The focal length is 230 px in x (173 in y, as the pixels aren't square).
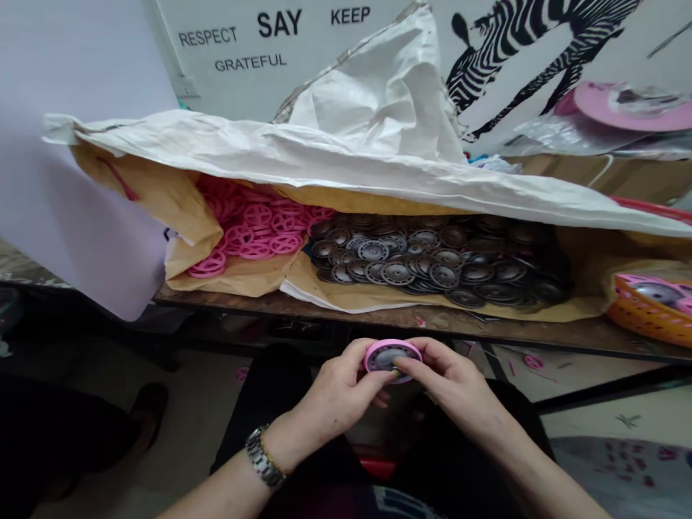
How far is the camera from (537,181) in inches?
11.09

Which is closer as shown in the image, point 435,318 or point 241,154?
point 241,154

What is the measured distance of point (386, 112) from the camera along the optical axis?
0.57m

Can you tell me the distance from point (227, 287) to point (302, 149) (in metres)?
0.29

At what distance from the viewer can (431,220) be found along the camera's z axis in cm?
48.8

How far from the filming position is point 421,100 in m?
0.57

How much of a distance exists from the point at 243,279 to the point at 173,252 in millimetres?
142

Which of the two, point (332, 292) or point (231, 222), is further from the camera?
point (231, 222)

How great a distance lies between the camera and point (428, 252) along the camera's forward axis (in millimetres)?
454

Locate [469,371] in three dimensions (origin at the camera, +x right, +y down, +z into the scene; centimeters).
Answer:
(12.0, 14.6, 23.9)

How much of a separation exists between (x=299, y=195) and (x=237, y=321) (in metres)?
0.89

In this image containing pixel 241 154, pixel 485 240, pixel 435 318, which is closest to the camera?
pixel 241 154

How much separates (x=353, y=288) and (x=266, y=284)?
0.500 feet

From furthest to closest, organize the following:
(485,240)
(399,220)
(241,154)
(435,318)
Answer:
(399,220) > (485,240) > (435,318) > (241,154)

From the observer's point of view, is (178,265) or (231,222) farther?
(231,222)

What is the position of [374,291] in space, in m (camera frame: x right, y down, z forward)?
(0.048, 0.073, 0.402)

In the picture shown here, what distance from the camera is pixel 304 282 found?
35.8 cm

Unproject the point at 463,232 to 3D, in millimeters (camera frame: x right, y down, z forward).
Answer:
(229, -70, 482)

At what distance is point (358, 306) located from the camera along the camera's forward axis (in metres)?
0.36

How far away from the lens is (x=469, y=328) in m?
0.35

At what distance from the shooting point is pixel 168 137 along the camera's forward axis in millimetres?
237

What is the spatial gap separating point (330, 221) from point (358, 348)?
0.38 meters

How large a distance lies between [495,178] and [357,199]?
18.5cm
